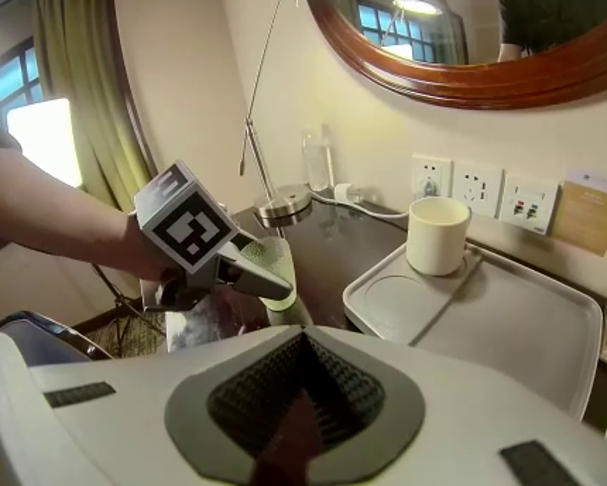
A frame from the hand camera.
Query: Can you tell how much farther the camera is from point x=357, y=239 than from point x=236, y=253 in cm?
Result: 20.6 cm farther.
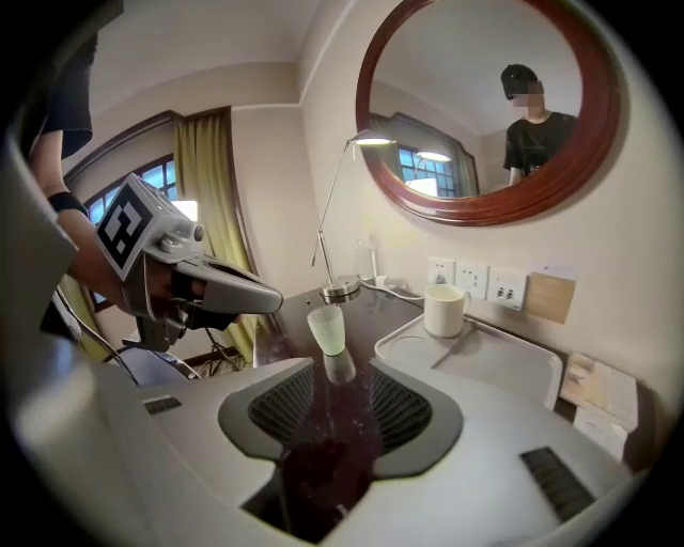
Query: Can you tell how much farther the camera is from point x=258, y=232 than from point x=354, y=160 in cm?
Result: 43.1 cm farther.
